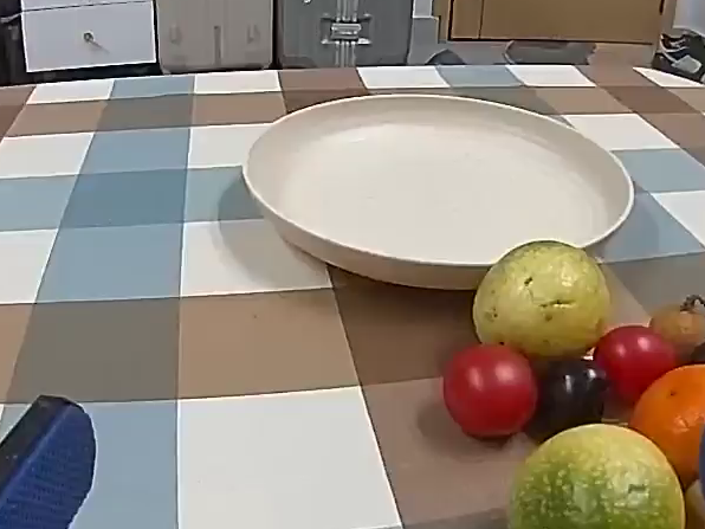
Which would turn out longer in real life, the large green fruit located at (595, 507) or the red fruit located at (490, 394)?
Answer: The large green fruit
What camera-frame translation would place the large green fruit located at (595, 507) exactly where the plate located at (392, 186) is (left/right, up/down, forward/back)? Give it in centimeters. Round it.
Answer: Left 5 cm, up 8 cm, forward 24 cm
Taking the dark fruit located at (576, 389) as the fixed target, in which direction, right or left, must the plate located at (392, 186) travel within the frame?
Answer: Right
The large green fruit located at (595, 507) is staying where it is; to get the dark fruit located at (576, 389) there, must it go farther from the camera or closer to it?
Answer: Closer
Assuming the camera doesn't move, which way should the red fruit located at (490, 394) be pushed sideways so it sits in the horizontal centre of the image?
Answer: Left
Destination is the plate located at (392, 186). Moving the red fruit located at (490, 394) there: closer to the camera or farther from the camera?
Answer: Farther
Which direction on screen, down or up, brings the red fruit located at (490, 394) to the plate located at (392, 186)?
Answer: Up
